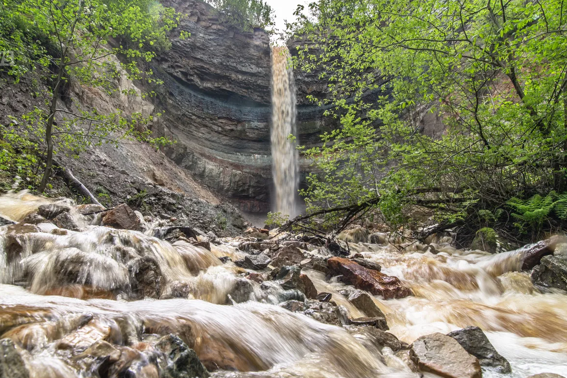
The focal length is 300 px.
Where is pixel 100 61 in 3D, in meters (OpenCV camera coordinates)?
(-9.13, -6.34, 14.66)

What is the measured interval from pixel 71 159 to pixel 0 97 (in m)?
2.22

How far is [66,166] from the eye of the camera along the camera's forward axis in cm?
790

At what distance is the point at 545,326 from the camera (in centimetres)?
319

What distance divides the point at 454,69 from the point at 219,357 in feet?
26.6

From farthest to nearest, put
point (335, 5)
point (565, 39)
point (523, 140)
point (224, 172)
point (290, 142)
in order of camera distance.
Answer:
point (290, 142) > point (224, 172) > point (335, 5) > point (523, 140) > point (565, 39)

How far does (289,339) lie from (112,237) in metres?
2.77

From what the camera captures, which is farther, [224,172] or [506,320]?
[224,172]

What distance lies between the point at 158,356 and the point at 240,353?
2.05 ft

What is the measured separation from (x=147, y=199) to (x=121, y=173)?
1.50 meters

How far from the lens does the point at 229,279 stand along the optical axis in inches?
133

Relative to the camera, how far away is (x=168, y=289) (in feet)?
9.81

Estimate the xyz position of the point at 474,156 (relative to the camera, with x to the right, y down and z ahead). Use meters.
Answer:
(3.47, -0.58, 5.71)

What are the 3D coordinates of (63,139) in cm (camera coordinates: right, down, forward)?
(-462, -102, 605)

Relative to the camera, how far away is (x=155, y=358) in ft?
4.66

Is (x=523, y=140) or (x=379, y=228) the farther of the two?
(x=379, y=228)

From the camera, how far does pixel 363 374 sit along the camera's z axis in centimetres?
195

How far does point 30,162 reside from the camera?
6.00 metres

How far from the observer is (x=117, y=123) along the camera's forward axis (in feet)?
20.1

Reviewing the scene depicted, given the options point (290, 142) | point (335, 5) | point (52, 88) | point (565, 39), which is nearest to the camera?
point (565, 39)

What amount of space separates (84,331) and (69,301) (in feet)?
2.71

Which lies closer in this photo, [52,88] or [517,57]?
[517,57]

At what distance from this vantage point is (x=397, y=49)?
7.78m
